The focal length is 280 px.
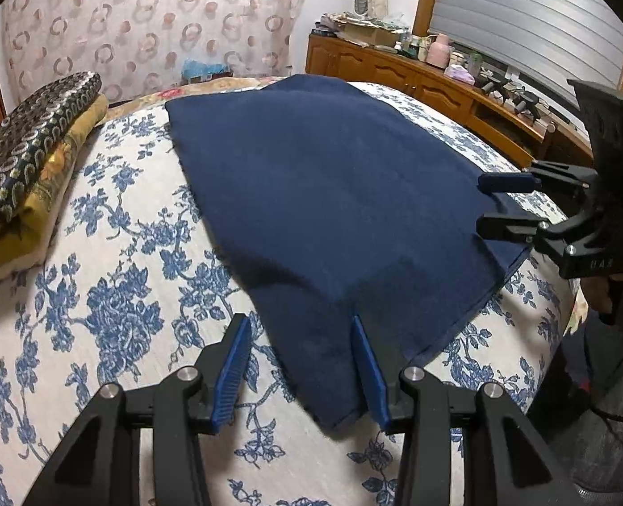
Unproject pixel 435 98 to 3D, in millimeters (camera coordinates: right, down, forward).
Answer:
(655, -805, 1168)

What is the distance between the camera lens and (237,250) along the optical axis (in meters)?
0.152

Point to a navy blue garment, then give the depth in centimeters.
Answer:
(328, 187), 19.1 centimeters

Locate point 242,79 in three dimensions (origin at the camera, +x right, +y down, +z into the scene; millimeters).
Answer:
(-358, -923, 1216)

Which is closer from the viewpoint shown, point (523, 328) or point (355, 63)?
point (523, 328)

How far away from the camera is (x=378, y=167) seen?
0.702ft

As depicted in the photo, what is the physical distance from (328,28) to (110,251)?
222.6 centimetres

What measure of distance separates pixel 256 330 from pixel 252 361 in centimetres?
1.6

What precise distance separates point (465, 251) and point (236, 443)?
0.185 meters

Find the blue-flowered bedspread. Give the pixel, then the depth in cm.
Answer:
[105, 289], 12.4 cm

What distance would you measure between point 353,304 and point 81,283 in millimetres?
160

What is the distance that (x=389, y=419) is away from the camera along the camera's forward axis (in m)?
0.064

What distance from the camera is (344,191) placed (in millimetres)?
191

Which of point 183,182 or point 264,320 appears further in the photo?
point 183,182

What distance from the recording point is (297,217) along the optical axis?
0.556 ft

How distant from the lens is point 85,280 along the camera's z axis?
124 millimetres

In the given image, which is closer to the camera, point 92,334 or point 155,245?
point 92,334

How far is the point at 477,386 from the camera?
0.124 m

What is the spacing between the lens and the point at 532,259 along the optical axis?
0.211 metres
